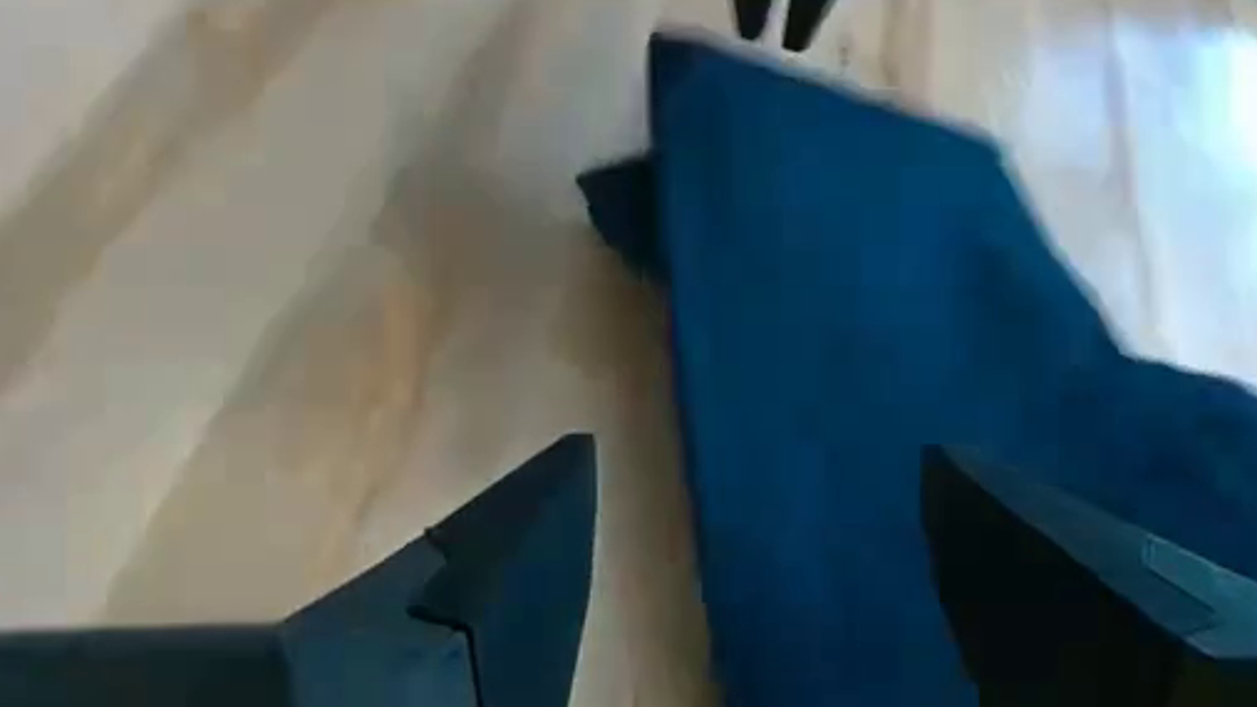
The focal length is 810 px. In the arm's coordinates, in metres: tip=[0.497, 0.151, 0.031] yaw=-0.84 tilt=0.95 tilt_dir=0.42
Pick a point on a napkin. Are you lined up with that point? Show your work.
Napkin: pixel (950, 385)
Where the gripper would land if it went straight down: (665, 553)
Error right in the image ≈ 0.068 m
Error up in the image ≈ 0.045 m
Image right, in the arm's axes = (cos(yaw), sin(yaw)) = (cos(-0.84), sin(-0.84)) = (0.667, -0.745)
Image up, in the arm's axes = (-sin(yaw), cos(yaw)) = (0.745, 0.667)
Move = error right × image right + error up × image up = 0.068 × (0.667, -0.745) + 0.045 × (0.745, 0.667) = (0.079, -0.021) m
Target = tip + move = (0.497, 0.151) + (0.079, -0.021) = (0.576, 0.130) m
Length of the move = √(0.079² + (-0.021)²) = 0.082 m
Lined up (within 0.02 m)? 0.082 ≥ 0.02, so no
